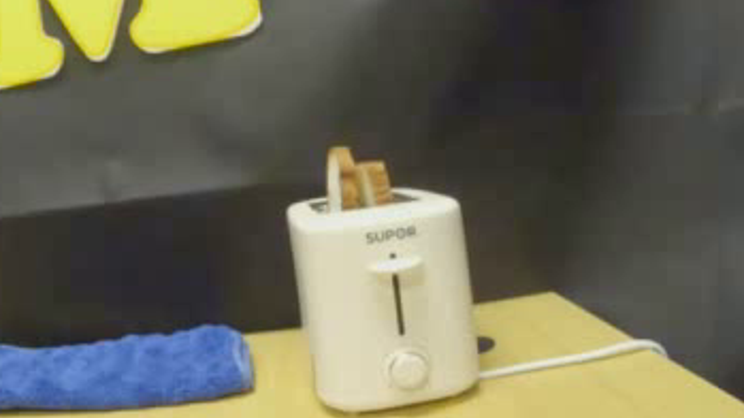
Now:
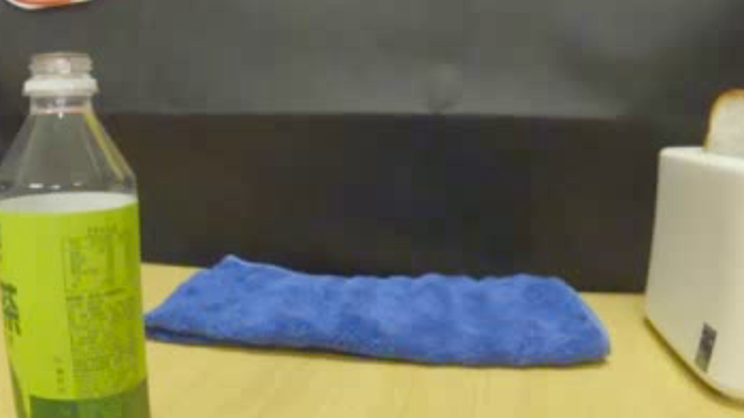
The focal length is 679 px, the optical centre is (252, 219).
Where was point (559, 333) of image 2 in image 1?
[206, 373]
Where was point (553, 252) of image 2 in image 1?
[233, 302]
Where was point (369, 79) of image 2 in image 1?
[53, 178]
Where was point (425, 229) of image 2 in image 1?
[120, 297]
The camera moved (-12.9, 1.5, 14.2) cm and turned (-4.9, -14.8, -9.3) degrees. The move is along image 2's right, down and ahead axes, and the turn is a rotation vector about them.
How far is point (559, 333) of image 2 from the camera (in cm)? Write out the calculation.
In image 1: (206, 373)
Lens distortion: too large to triangulate
Estimated depth ≈ 45.5 cm
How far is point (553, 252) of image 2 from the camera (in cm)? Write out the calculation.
In image 1: (233, 302)
Lens distortion: too large to triangulate
Estimated depth ≈ 60.0 cm
